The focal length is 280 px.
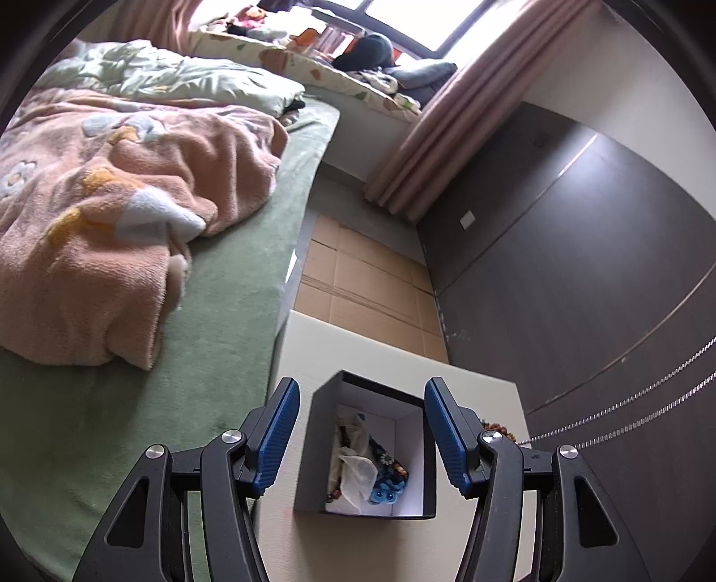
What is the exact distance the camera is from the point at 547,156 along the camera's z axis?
0.871 m

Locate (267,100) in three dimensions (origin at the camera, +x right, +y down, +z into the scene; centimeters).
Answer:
(-22.2, -50.7, 49.0)

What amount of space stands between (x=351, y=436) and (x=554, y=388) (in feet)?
2.405

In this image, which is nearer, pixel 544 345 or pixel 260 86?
pixel 260 86

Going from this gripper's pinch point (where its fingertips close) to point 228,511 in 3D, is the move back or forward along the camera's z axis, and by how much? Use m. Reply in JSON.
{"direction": "back", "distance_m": 0.083}

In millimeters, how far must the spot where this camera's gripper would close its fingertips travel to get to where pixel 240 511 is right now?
88

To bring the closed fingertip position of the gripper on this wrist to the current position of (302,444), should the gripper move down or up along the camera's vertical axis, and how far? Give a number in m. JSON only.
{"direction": "down", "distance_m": 0.080}

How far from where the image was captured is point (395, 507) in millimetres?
210

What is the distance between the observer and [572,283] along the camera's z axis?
2.268 ft

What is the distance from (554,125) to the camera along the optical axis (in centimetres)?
84.0

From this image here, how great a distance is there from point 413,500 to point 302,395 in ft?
0.462

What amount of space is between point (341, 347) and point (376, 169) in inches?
57.71

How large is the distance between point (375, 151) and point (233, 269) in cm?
146.9

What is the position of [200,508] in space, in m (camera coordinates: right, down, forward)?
(-0.116, 0.143, 0.137)

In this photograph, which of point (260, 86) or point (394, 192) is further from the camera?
point (394, 192)

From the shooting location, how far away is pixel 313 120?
787 mm

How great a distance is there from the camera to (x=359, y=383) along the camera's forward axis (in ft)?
0.738

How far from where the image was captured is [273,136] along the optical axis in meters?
0.443

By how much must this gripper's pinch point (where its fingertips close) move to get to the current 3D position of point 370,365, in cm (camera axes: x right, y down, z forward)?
(1.2, 2.6, 18.0)

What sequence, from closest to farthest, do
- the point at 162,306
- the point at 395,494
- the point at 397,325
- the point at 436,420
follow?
the point at 436,420
the point at 162,306
the point at 395,494
the point at 397,325

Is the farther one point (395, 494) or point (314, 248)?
point (314, 248)

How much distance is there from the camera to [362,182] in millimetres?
1580

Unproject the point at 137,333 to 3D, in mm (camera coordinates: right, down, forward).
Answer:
(-162, 16, 152)

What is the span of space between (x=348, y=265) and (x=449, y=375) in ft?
2.763

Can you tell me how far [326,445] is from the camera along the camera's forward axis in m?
0.175

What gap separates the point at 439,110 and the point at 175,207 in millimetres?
1413

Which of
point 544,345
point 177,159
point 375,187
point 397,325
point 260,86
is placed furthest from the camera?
point 375,187
